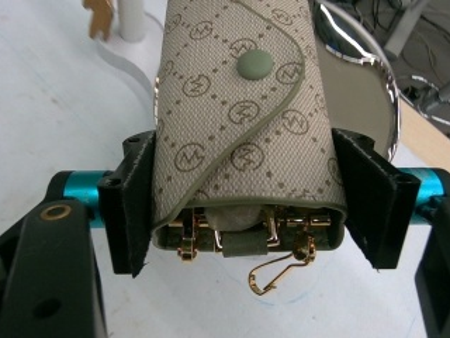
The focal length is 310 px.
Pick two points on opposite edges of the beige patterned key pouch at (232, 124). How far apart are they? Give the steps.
Actual size ≈ 5.5 cm
Endpoints: (158, 124), (328, 124)
Size in pixels = 328 - 158 = 170 px
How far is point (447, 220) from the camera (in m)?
0.068
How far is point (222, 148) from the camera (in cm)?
9.0
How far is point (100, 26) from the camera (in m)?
0.220
